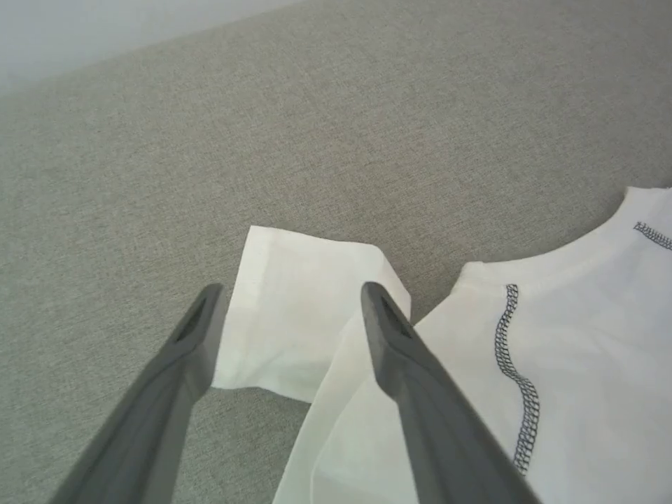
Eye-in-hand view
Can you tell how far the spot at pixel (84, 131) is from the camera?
227 mm
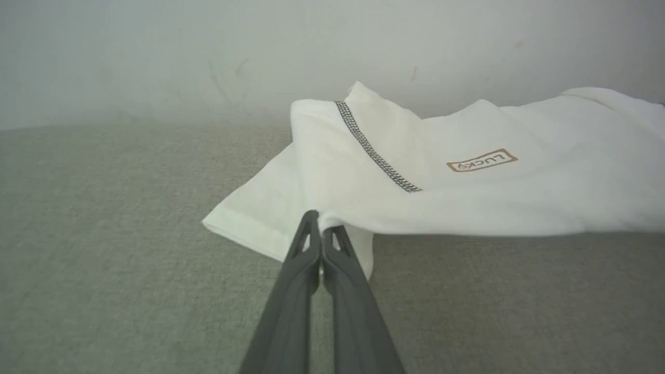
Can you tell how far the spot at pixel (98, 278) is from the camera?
138 mm
